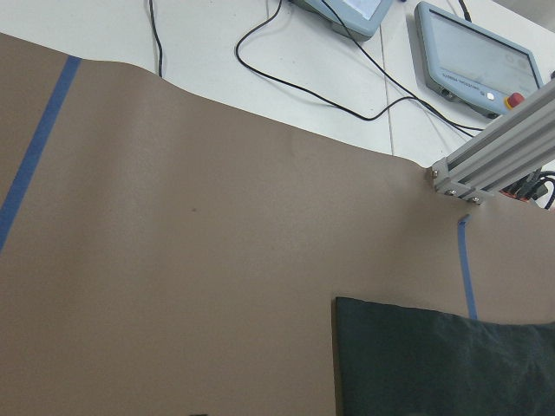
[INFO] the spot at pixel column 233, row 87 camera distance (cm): 54
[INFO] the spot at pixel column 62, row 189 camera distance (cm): 29
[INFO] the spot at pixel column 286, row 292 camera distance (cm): 32
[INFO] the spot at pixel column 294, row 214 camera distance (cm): 36
